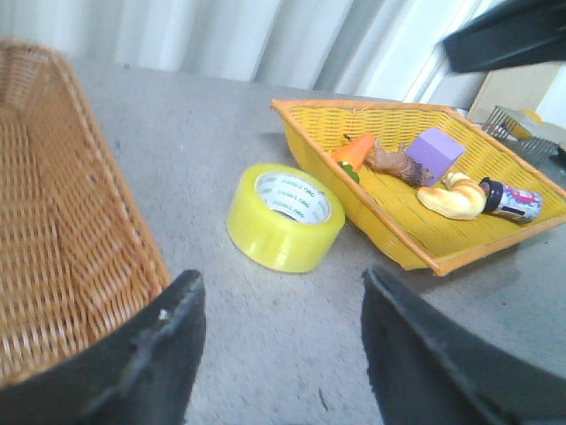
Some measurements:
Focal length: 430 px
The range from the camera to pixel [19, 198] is 33.8 cm.
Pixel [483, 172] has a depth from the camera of 71.5 cm.
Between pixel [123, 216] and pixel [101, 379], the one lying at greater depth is pixel [123, 216].
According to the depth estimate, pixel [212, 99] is 60.4 cm from the camera.
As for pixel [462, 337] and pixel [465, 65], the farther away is pixel [465, 65].
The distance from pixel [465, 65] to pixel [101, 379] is 25.7 cm.
